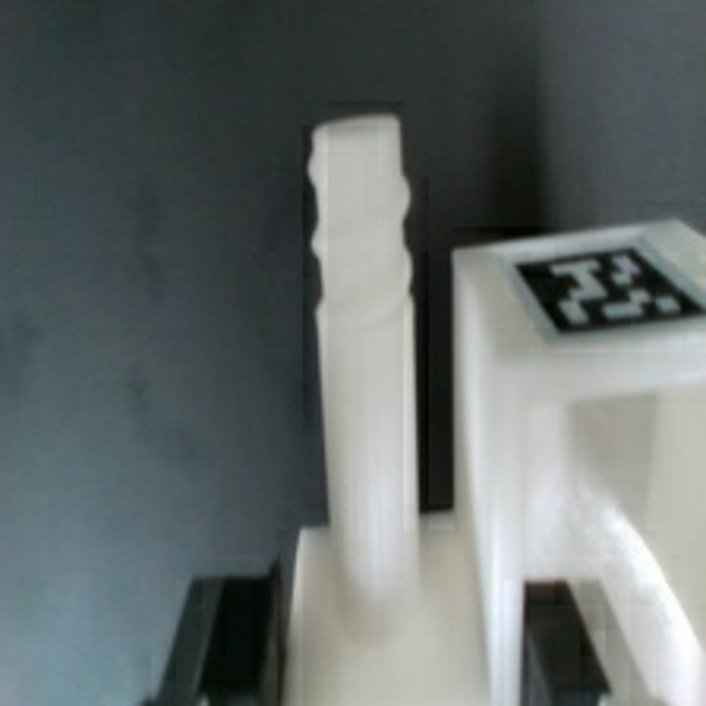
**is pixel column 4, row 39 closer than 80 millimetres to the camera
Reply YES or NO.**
NO.

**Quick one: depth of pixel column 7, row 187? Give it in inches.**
4.7

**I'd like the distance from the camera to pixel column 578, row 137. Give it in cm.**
11.8

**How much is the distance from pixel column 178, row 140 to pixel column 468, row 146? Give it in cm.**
6.8

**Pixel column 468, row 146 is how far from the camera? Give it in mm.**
119

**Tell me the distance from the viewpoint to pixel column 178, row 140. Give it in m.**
0.117

